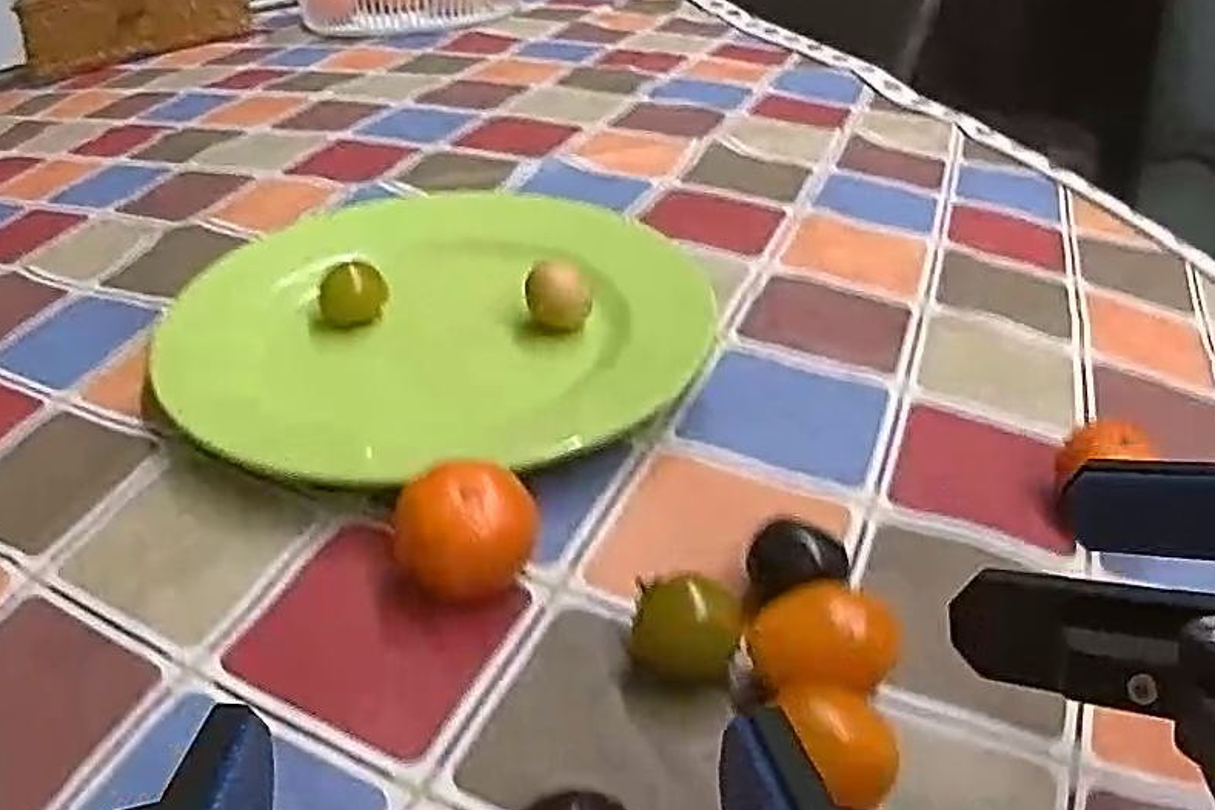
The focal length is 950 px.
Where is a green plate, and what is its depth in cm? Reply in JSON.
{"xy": [450, 371], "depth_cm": 35.9}
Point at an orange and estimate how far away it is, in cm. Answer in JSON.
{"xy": [468, 524], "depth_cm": 25.3}
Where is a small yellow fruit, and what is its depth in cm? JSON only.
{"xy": [553, 294], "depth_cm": 36.8}
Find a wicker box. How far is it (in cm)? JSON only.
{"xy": [160, 2], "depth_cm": 87.8}
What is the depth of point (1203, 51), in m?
1.064
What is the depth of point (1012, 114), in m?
2.101
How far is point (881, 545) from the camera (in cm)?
27.9
